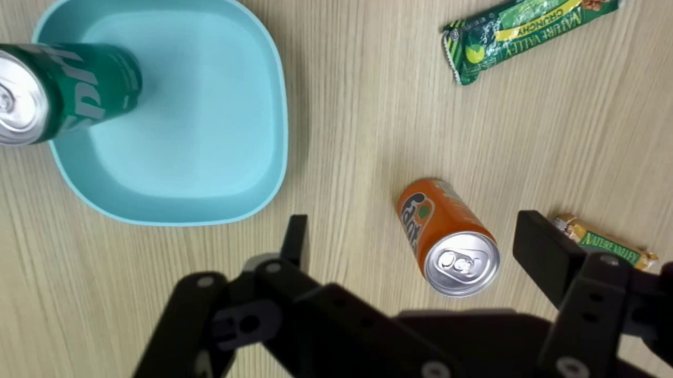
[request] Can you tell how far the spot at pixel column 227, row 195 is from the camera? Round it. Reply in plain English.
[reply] The spot at pixel column 227, row 195 has a depth from the camera of 35 cm.
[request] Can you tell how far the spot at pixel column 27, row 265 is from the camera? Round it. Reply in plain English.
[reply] The spot at pixel column 27, row 265 has a depth from the camera of 38 cm.
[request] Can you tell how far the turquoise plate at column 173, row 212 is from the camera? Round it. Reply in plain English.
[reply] The turquoise plate at column 173, row 212 has a depth from the camera of 34 cm.
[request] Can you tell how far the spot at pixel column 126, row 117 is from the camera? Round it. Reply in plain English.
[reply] The spot at pixel column 126, row 117 has a depth from the camera of 33 cm.
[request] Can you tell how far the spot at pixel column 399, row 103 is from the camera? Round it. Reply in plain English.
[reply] The spot at pixel column 399, row 103 has a depth from the camera of 33 cm.
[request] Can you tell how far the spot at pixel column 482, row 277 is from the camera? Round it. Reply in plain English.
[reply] The spot at pixel column 482, row 277 has a depth from the camera of 27 cm.
